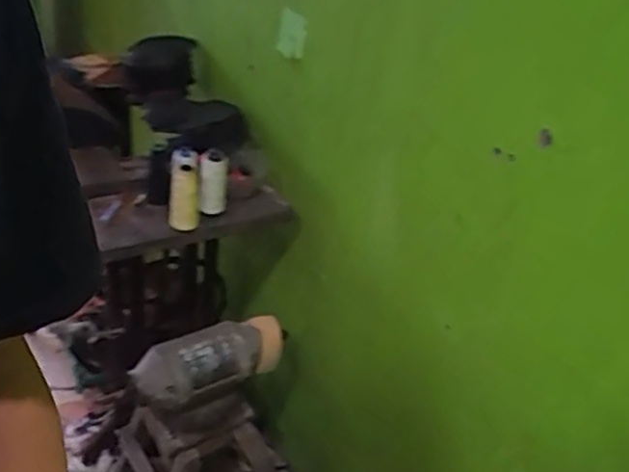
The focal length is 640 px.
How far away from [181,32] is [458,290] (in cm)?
91.1

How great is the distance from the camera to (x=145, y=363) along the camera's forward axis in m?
1.166

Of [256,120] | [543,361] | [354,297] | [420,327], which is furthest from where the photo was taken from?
[256,120]

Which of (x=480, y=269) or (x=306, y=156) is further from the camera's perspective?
(x=306, y=156)

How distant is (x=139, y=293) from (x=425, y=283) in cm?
68.7

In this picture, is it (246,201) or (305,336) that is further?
(305,336)

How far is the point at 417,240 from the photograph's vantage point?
1007mm

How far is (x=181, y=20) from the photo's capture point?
1467 millimetres

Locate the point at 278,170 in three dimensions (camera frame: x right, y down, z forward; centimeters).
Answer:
(-7.3, -13.3, 132.0)

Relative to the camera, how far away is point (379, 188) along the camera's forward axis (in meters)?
1.046

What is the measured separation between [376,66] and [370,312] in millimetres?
430

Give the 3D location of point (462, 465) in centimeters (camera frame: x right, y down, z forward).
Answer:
(23.6, 36.6, 101.3)

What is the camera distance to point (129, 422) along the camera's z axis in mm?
1376

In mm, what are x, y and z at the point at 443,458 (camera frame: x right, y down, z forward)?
(213, 367, 1052)

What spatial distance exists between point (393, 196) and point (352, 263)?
0.605ft

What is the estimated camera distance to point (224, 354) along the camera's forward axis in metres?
1.197

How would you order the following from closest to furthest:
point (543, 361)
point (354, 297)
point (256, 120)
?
point (543, 361)
point (354, 297)
point (256, 120)

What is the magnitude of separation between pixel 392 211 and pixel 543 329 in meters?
0.313

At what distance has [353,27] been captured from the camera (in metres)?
1.008

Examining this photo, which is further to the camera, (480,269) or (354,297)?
(354,297)

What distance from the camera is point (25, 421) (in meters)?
0.390

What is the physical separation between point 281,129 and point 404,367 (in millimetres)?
516

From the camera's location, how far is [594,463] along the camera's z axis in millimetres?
825
